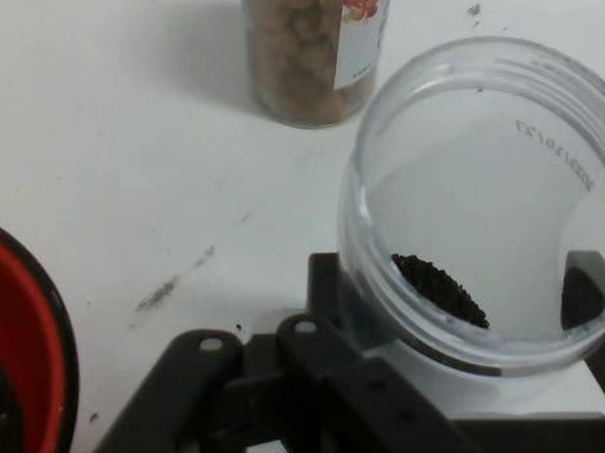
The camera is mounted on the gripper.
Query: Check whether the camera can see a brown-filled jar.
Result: yes
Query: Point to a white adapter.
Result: not found
